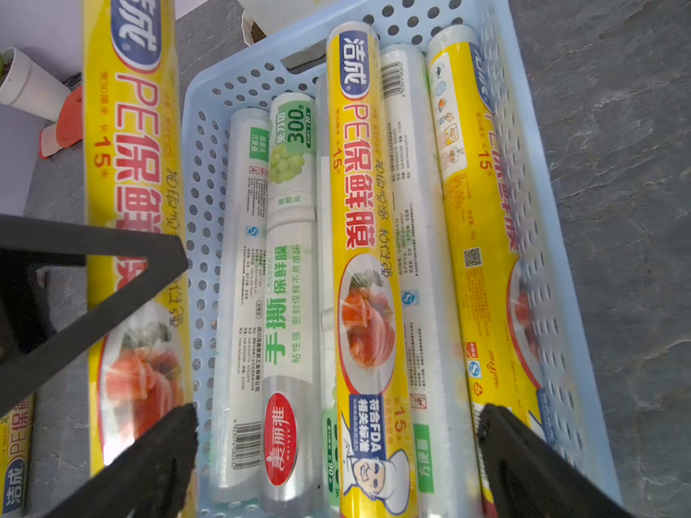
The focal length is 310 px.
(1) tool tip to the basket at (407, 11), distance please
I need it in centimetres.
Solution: Approximately 25.3 centimeters.
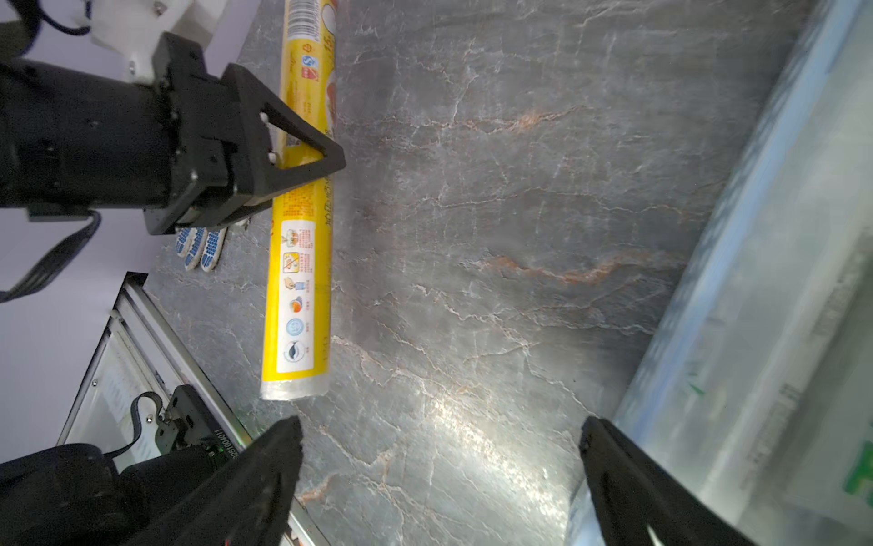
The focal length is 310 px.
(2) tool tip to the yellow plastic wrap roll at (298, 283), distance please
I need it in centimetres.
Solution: Approximately 13.7 centimeters.
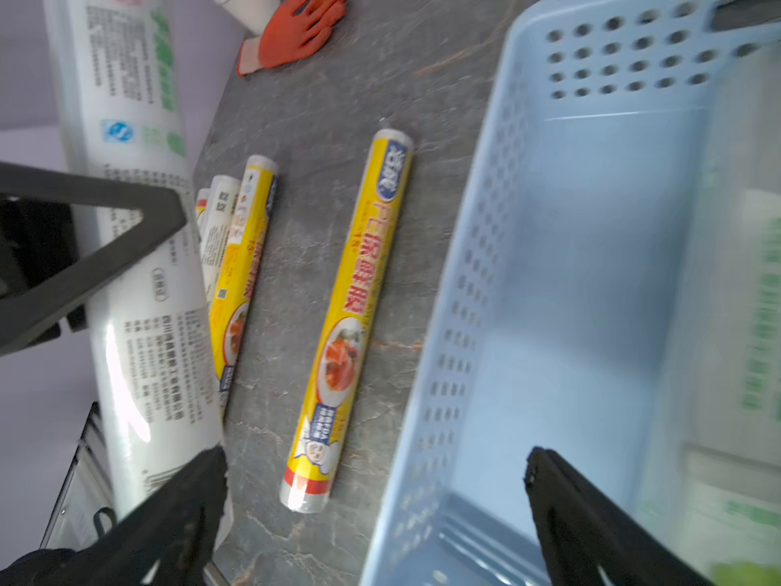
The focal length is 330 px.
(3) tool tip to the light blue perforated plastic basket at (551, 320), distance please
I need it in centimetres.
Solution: Approximately 17.7 centimeters.
